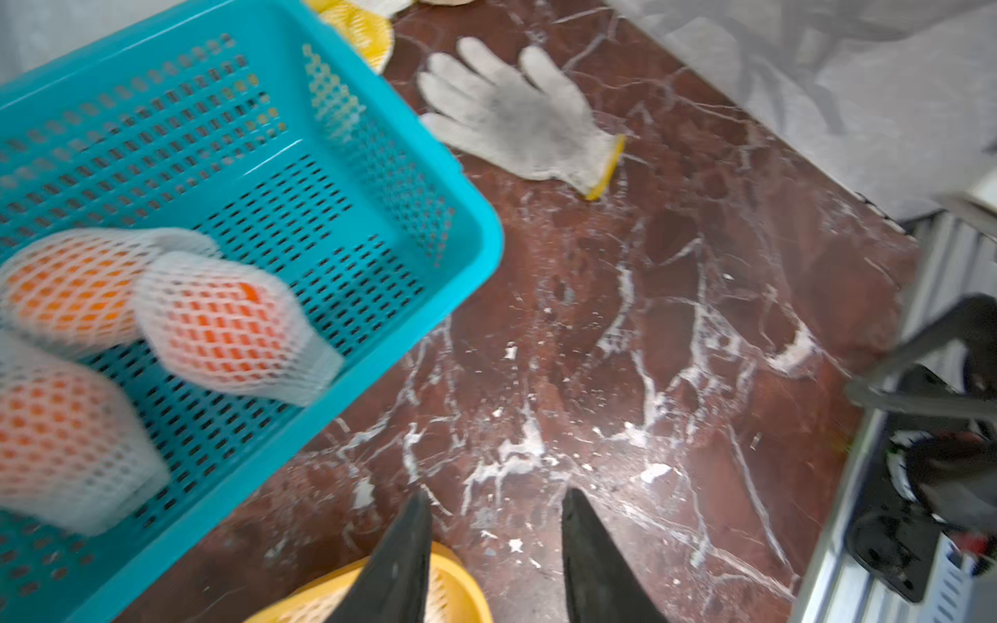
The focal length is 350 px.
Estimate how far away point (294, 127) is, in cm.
31.9
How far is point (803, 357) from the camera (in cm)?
35.2
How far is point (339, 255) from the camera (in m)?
0.309
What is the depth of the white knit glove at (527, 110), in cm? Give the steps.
True span: about 21.9 cm
Edge pixels: (428, 67), (620, 152)
Apparent span = sqrt((620 - 428)^2 + (152 - 67)^2) = 210 px
Distance from the camera = focal length * true span / apparent span = 350 * 21.9 / 210 = 36.5 cm
